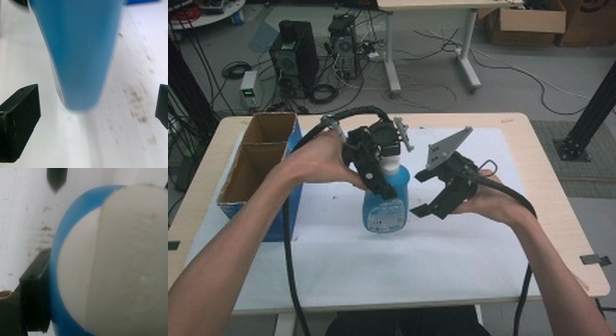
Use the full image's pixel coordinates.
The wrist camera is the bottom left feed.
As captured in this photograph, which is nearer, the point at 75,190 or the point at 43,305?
the point at 43,305

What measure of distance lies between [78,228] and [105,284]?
22mm

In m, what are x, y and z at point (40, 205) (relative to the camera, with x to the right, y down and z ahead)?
(-0.071, -0.077, 0.300)

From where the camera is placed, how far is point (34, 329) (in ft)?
0.264

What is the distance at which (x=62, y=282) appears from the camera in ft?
0.219

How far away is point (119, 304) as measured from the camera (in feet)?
0.196

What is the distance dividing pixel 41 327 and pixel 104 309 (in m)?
0.035

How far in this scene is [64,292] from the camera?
66 millimetres

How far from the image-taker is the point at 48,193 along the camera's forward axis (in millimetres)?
301

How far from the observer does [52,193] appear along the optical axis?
0.986ft

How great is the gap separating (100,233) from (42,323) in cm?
4.8

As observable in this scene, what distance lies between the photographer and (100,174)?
300mm

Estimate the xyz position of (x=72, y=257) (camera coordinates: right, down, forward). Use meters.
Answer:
(-0.004, 0.002, 0.065)

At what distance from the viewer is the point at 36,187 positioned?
11.89 inches

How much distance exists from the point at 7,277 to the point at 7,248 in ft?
0.156

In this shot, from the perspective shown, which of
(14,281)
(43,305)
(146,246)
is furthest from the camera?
(14,281)

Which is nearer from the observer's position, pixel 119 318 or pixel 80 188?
pixel 119 318
